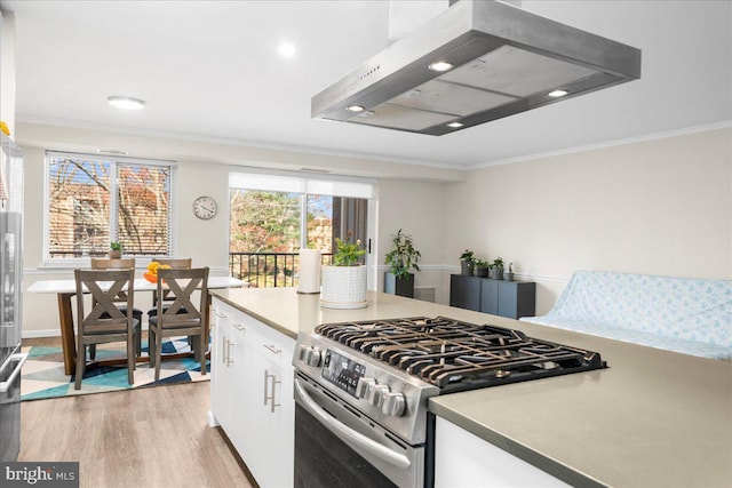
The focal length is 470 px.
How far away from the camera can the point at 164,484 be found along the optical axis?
225cm

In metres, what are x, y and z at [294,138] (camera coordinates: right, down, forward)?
(-0.84, -1.24, 5.52)

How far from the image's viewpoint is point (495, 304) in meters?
6.32

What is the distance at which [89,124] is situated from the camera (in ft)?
16.0

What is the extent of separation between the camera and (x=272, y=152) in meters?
5.89

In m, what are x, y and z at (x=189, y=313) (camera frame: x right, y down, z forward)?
(-1.47, 0.58, 3.91)

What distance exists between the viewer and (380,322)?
5.80ft

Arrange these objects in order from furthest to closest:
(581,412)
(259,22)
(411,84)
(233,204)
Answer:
(233,204), (259,22), (411,84), (581,412)

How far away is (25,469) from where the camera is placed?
6.72ft

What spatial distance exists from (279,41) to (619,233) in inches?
167

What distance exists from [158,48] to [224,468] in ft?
8.25

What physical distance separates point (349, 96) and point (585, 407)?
117 cm

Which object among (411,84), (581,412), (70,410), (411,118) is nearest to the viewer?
(581,412)

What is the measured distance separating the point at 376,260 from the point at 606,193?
334cm

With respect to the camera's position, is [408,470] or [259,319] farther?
[259,319]

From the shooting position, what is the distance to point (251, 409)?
2.19 metres

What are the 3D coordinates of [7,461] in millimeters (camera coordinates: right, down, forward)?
(-1466, 889, 1919)

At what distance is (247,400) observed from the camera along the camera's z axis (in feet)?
7.37

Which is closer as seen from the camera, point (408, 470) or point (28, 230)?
point (408, 470)

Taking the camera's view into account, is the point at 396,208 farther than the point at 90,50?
Yes

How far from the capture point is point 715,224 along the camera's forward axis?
14.5 ft

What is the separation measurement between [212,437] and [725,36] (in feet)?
12.2

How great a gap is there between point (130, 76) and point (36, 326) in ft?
11.5
